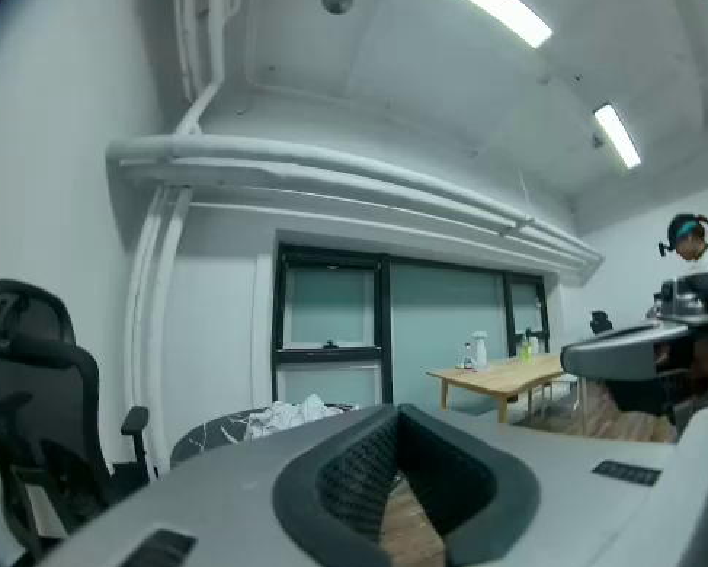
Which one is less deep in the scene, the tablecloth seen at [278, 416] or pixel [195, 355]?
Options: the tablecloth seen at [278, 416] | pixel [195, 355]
the tablecloth seen at [278, 416]
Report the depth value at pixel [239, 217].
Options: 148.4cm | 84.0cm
148.4cm
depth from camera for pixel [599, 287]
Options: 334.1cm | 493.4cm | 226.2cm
226.2cm
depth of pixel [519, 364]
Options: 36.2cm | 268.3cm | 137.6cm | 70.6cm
137.6cm
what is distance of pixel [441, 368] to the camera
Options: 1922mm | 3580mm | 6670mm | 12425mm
1922mm
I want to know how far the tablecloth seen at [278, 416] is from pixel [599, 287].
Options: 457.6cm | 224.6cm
457.6cm
